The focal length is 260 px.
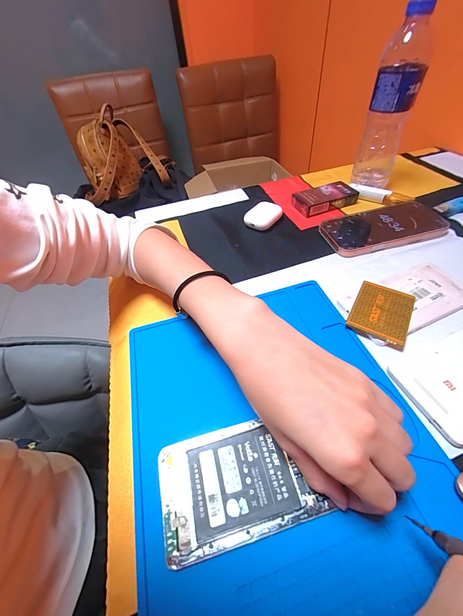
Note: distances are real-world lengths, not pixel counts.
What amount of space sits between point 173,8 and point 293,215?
1.399 meters

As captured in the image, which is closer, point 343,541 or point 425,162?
point 343,541

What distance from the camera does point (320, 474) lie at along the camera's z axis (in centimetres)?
16.7

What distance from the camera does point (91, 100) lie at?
1.055m

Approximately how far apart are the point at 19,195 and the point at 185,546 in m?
0.289

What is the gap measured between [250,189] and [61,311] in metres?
1.330

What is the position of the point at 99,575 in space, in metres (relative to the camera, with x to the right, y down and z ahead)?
(-0.131, 0.265, 0.268)

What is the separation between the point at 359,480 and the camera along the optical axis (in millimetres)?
134

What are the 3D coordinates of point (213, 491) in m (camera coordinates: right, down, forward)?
(-0.013, 0.133, 0.192)

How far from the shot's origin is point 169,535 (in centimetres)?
17.7

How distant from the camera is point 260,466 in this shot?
19.9 cm

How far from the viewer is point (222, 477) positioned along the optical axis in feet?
0.644

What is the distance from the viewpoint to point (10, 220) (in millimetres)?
203

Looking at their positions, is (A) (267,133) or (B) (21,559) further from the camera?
(A) (267,133)

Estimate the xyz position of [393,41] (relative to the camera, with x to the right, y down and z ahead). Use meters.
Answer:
(0.215, -0.355, 0.334)

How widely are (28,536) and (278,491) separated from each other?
247 millimetres

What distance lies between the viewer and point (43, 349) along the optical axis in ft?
1.494

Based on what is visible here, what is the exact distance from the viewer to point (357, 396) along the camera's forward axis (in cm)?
14.8

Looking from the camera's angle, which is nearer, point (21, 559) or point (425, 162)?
point (21, 559)

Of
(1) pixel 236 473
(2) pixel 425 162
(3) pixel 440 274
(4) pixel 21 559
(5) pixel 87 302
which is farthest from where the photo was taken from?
(5) pixel 87 302

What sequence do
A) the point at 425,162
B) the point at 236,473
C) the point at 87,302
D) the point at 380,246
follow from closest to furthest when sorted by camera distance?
the point at 236,473 → the point at 380,246 → the point at 425,162 → the point at 87,302

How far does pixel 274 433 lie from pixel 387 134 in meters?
0.464
